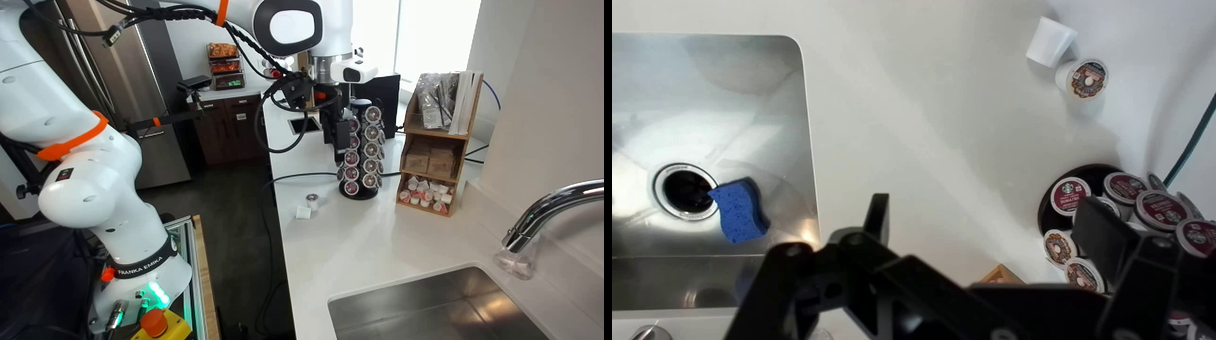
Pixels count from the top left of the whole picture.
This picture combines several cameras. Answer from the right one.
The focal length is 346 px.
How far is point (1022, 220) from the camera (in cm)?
51.5
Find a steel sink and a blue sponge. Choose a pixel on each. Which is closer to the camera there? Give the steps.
Steel sink: at (753, 104), depth: about 44.3 cm
Blue sponge: at (738, 213), depth: about 50.2 cm
Comparison: 44.3 < 50.2
Answer: steel sink
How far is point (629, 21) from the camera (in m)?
0.387
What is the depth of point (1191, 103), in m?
0.460
